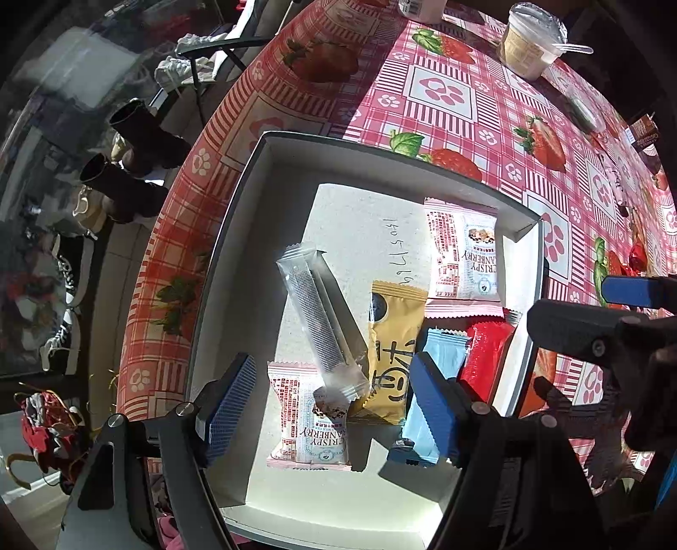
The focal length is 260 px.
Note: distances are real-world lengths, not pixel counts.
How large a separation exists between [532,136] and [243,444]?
39.4 centimetres

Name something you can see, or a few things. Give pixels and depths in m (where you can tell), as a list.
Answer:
- red packet [482,355]: 0.146 m
- yellow packet [394,350]: 0.149 m
- pink cranberry packet [311,419]: 0.140 m
- spoon [575,48]
- clear stick packet [317,321]
- blue packet [442,355]: 0.152 m

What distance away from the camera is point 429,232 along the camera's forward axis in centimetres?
16.9

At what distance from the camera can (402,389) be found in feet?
0.477

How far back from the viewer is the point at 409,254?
169 mm

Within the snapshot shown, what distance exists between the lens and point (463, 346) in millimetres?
153

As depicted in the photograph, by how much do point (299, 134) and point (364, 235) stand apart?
79mm

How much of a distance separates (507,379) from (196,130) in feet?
3.327

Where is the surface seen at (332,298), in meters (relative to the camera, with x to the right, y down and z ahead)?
(0.000, 0.007, 0.167)

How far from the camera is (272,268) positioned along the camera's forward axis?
6.65 inches

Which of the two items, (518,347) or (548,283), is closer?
(518,347)

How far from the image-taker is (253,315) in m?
0.167

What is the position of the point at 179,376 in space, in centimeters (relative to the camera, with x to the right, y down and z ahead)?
(-11.2, 6.4, 15.8)

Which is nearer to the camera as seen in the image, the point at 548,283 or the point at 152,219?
the point at 548,283

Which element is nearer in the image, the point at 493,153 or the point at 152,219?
the point at 493,153

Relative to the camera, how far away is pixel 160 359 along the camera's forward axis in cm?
14.5

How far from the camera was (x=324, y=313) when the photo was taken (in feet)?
0.489

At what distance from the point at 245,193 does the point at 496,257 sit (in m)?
0.184
